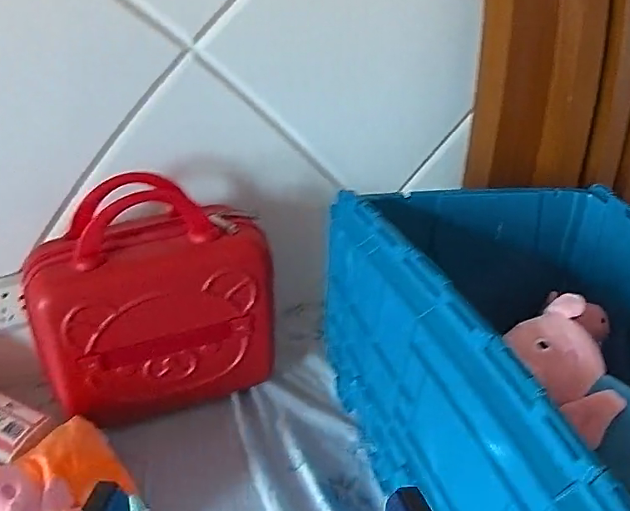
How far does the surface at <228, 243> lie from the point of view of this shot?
570 mm, roughly.
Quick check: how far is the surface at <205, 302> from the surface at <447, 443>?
About 325 mm, straight-line.
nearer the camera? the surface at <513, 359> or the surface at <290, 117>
the surface at <513, 359>
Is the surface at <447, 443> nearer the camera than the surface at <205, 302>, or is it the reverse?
Pretty sure it's the surface at <447, 443>.
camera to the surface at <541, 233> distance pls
The camera is 637 mm from the surface at <541, 233>.
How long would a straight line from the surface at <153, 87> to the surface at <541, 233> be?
Straight line: 524 mm.
